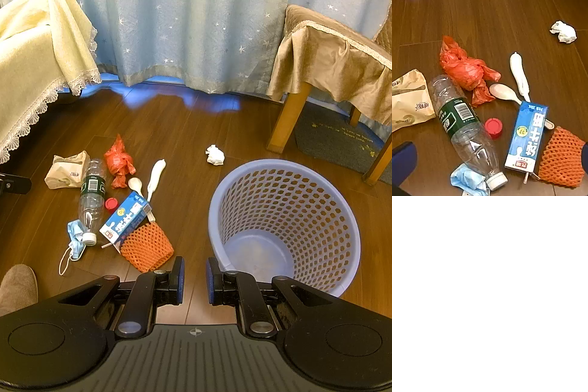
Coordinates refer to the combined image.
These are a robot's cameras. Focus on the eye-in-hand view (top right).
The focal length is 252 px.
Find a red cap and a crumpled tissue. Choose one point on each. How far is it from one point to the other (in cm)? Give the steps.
Red cap: pixel (494, 128), depth ≈ 45.3 cm
Crumpled tissue: pixel (563, 32), depth ≈ 57.3 cm
Gap in the image plane ≈ 25.8 cm
Depth gap = 57.3 − 45.3 = 12.0 cm
Total distance = √(gap in the image plane² + depth gap²) = √(25.8² + 12.0²) = 28.5 cm
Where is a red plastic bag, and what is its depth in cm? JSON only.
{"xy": [466, 69], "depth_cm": 47.9}
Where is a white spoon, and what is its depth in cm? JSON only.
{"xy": [505, 92], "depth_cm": 49.2}
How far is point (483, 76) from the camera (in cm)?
48.7
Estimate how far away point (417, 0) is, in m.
0.664
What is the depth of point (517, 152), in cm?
41.0
